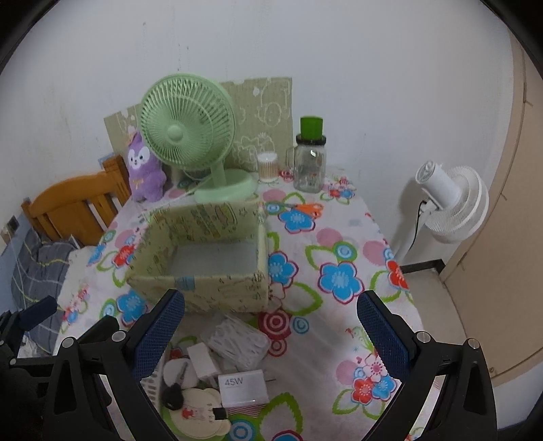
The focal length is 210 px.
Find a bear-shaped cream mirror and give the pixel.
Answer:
(199, 412)

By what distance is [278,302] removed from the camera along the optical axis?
314mm

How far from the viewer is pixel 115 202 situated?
2.179ft

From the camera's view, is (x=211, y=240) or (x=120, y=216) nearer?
(x=211, y=240)

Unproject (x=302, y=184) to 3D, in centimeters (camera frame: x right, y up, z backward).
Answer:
(8.3, 12.0, -51.2)

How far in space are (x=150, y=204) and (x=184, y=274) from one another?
1.078 ft

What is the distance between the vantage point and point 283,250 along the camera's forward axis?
0.391 m

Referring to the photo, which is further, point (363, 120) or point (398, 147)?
point (398, 147)

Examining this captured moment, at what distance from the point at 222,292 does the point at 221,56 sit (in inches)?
21.80

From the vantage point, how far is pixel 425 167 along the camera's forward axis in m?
0.508

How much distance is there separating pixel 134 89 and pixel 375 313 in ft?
2.353

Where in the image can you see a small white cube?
(203, 361)

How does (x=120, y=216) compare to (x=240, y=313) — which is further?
(x=120, y=216)

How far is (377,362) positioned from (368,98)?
0.643 metres

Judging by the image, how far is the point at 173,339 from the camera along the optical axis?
0.269 metres

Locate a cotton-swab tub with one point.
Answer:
(267,166)

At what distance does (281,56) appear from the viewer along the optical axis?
39.9cm

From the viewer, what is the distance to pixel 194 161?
390 millimetres

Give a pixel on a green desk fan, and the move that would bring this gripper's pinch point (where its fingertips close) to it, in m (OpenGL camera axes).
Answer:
[190,136], offset (-0.148, 0.214, -0.208)

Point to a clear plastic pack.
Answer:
[238, 343]

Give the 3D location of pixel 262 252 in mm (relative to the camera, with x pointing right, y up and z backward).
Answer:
(-10, -26, -262)

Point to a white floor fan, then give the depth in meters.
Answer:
(448,204), 0.491 meters

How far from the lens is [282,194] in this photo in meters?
0.526
